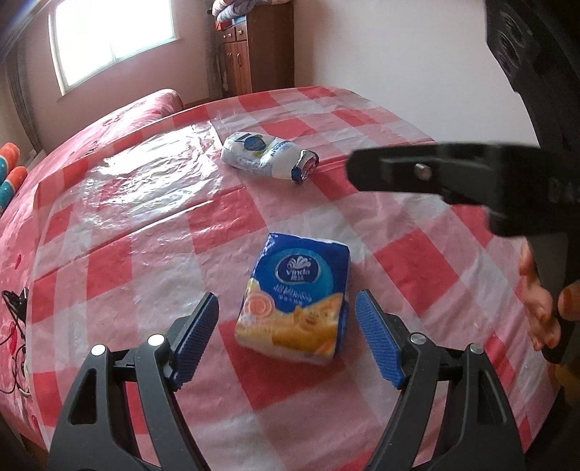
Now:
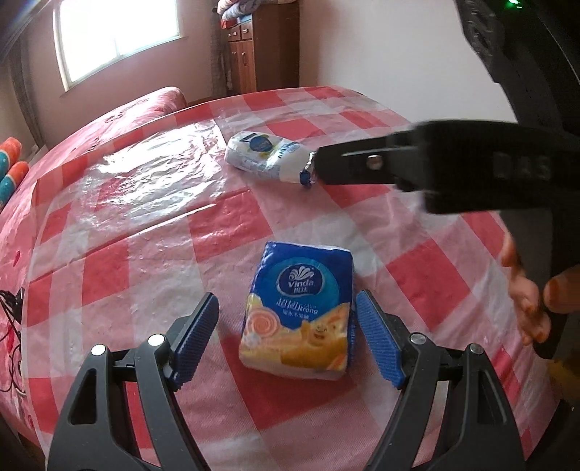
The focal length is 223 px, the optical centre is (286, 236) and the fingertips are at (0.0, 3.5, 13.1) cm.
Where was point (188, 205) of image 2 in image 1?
[187, 202]
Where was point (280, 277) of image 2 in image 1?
[278, 265]
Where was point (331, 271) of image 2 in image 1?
[327, 262]
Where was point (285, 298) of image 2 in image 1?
[282, 284]
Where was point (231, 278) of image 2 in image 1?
[228, 268]
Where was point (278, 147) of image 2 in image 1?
[271, 146]
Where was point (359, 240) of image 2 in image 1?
[348, 231]
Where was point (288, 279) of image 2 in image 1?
[286, 268]
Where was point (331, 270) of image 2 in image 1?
[327, 261]
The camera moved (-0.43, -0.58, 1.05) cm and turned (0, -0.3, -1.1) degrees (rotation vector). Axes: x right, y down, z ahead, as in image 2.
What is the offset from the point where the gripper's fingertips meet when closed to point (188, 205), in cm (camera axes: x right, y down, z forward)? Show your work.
Match in image 1: (187, 202)
Lens distortion: small
Corrected for the turn = (187, 202) rotated by (0, 0.3, 1.1) degrees = (189, 200)
Disparity in y = 200 - 205 = -5 px, too small to triangulate
Estimated depth ~ 17.3 cm
Right of the camera ~ -8.2 cm
Down from the camera ~ -2.6 cm
From the fingertips = (right, down, depth) - fingertips = (-8.2, -2.6, 17.3) - (0.0, 3.5, 13.1) = (-8.2, -6.1, 4.2) cm
Between the fingers? no
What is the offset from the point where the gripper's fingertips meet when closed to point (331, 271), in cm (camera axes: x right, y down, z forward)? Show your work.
Match in image 1: (327, 262)
Lens distortion: small
Corrected for the turn = (327, 262) rotated by (0, 0.3, 1.1) degrees = (328, 263)
Disparity in y = 263 - 271 = -8 px, too small to triangulate
Estimated depth ~ 12.3 cm
Right of the camera = (x - centre x) * depth / focal length = (331 - 286) * 12.3 / 223 = 2.5 cm
Down from the camera = (y - centre y) * depth / focal length = (271 - 236) * 12.3 / 223 = 1.9 cm
From the fingertips = (right, down, depth) - fingertips = (2.5, 1.9, 12.3) - (0.0, 3.5, 13.1) = (2.5, -1.6, -0.8) cm
Between the fingers? maybe
